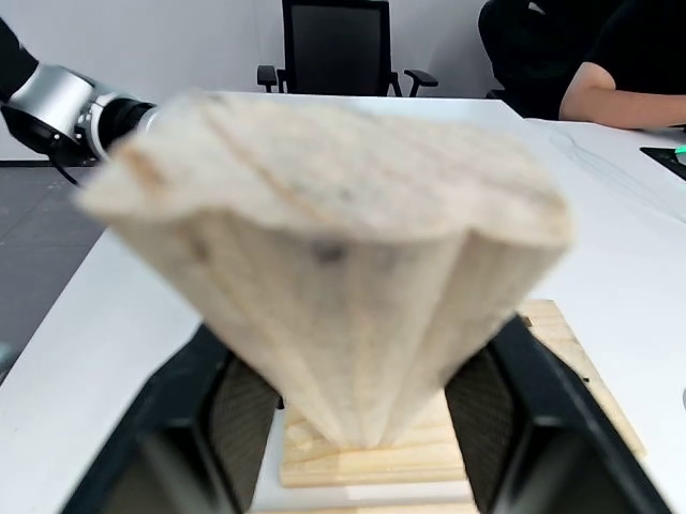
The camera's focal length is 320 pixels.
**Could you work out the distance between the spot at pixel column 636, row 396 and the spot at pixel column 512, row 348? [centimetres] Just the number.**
28.0

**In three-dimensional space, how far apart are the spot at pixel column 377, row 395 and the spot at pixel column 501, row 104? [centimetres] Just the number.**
82.4

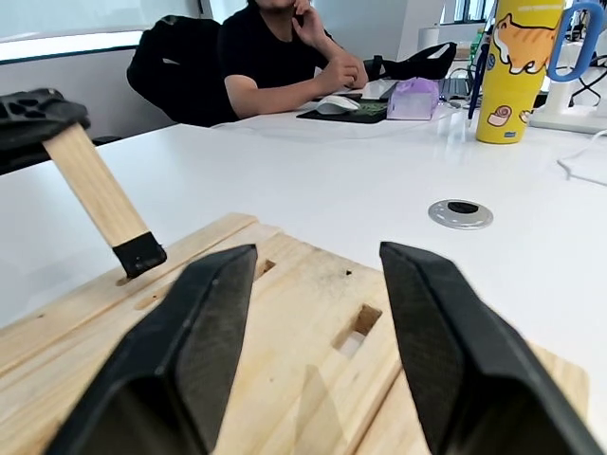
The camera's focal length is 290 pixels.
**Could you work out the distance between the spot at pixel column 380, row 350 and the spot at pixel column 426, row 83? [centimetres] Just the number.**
66.6

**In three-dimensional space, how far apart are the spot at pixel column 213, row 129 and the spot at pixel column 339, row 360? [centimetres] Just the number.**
71.6

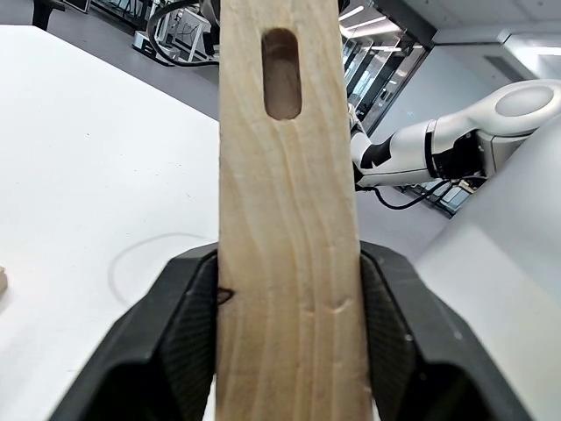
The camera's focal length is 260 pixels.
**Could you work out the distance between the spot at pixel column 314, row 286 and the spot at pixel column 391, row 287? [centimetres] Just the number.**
2.2

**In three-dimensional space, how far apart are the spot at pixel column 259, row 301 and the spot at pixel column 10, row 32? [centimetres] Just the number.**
82.9

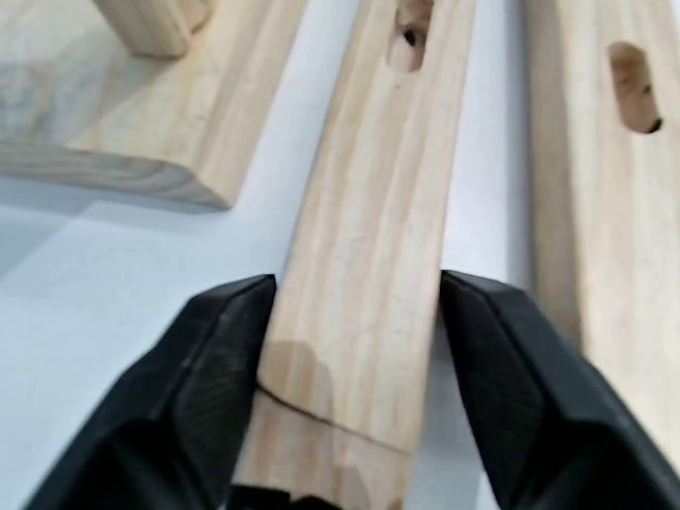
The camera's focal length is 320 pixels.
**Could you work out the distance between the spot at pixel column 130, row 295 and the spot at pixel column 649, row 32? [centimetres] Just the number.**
19.4

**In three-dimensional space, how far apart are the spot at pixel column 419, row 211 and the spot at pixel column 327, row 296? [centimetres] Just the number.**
3.4

